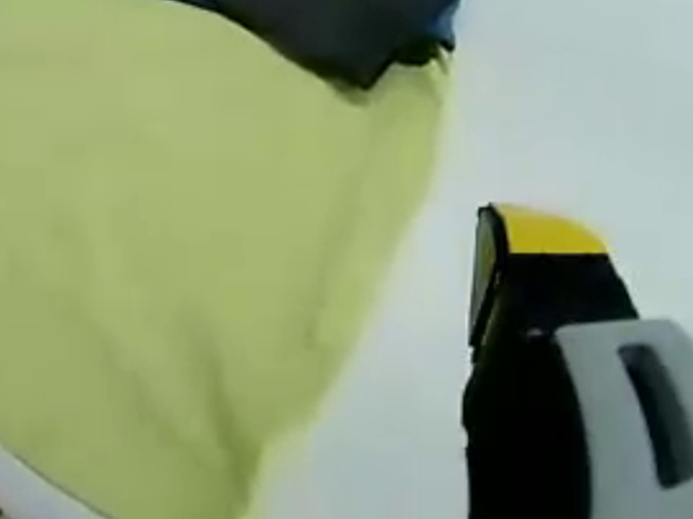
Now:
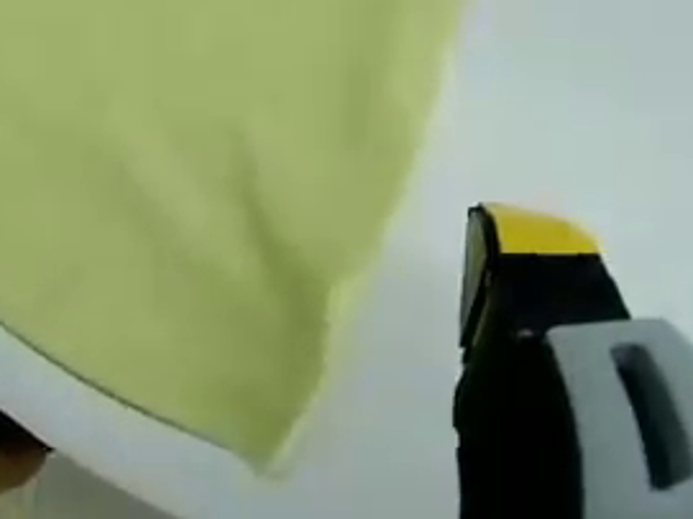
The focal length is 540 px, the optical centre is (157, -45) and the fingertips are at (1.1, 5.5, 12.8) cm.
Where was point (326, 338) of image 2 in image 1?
[256, 484]
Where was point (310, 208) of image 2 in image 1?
[255, 386]
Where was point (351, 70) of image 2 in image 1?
[307, 277]
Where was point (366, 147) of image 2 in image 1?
[310, 344]
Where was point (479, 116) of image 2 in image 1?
[412, 326]
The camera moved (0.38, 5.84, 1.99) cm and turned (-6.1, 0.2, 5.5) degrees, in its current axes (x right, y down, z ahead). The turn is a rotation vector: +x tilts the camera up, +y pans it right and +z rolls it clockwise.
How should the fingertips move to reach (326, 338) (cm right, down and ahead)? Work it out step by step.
Same point in image 1: (256, 484)
Lens distortion: too large to triangulate
Depth ~ 10.7 cm
Right of the camera ~ 4.3 cm
Down from the camera ~ 9.7 cm
Offset = (right, down, depth) - fingertips = (4.3, 9.7, 10.7) - (1.1, 5.5, 12.8) = (3.2, 4.2, -2.1) cm
Between the fingers? no
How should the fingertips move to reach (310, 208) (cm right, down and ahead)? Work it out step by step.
Same point in image 1: (255, 386)
Lens distortion: too large to triangulate
Depth ~ 13.3 cm
Right of the camera ~ 4.2 cm
Down from the camera ~ 7.0 cm
Offset = (right, down, depth) - fingertips = (4.2, 7.0, 13.3) - (1.1, 5.5, 12.8) = (3.1, 1.5, 0.5) cm
Between the fingers? maybe
